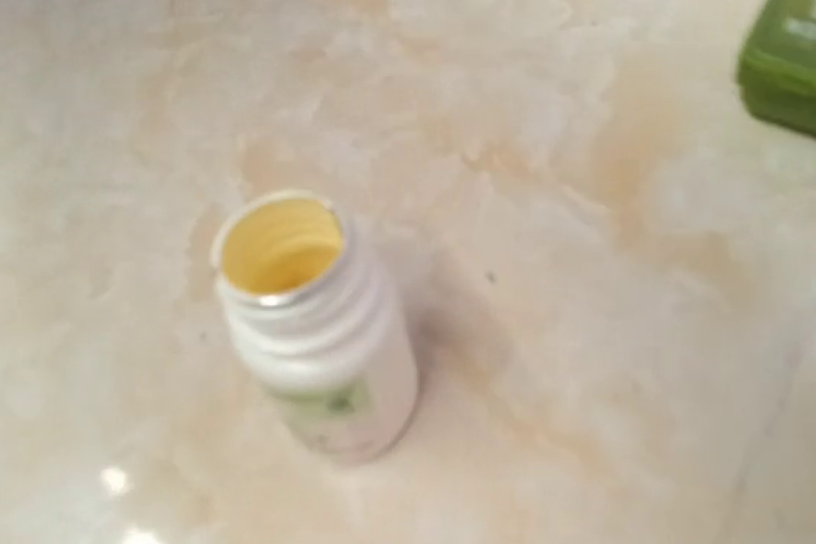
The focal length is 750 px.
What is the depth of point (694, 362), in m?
0.141
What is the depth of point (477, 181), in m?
0.175
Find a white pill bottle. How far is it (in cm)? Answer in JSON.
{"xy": [307, 293], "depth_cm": 10.6}
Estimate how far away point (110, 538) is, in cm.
14.0
